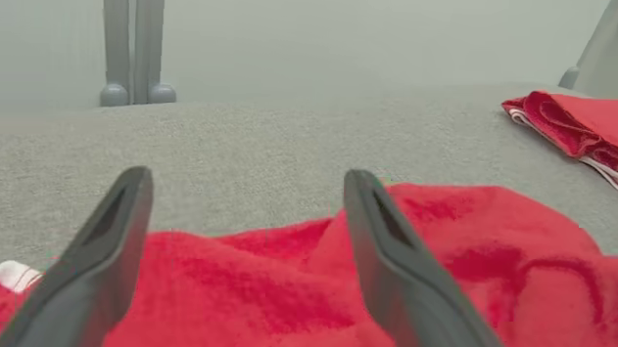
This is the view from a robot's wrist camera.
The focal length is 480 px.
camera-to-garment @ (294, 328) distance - 21.3 cm
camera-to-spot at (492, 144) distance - 43.8 cm
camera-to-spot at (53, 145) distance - 30.3 cm
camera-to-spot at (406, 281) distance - 8.7 cm
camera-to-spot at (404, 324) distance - 8.5 cm
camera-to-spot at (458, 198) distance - 25.0 cm
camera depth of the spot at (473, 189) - 25.2 cm
